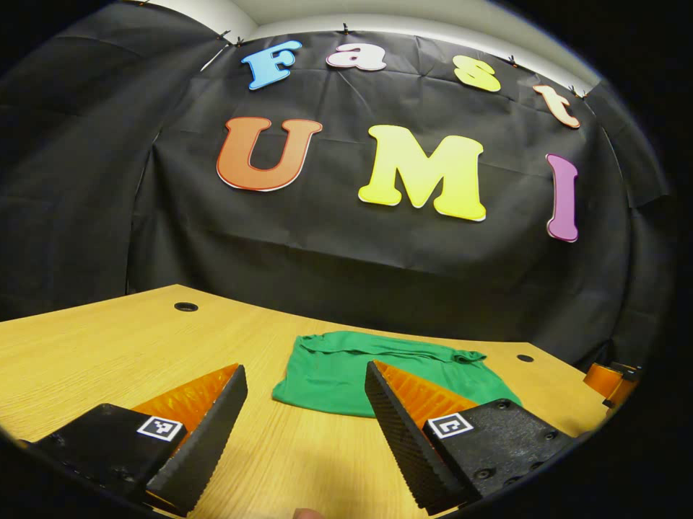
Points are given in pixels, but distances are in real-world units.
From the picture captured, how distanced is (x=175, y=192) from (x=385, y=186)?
0.565 m

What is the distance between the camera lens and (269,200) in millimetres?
530

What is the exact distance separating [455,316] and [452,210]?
1.002 ft

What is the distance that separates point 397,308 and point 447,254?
19.3 centimetres

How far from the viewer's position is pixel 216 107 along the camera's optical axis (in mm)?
504

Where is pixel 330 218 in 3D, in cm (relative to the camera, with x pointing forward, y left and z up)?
(53.8, 3.7, 11.2)

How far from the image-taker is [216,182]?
0.511 meters

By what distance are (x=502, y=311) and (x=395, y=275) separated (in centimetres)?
35.7

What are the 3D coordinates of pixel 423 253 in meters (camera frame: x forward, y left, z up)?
(0.536, -0.186, 0.017)

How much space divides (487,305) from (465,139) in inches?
20.53

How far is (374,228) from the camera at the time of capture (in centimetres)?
54.2

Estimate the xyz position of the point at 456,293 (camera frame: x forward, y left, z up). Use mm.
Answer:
(546, -288, -96)

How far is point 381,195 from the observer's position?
530 mm

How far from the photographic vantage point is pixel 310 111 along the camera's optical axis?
54.2cm

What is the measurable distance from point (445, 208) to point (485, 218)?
118 millimetres

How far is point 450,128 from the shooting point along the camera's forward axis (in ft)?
1.661

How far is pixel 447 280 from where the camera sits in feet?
1.779

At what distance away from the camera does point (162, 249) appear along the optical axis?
49.6 centimetres
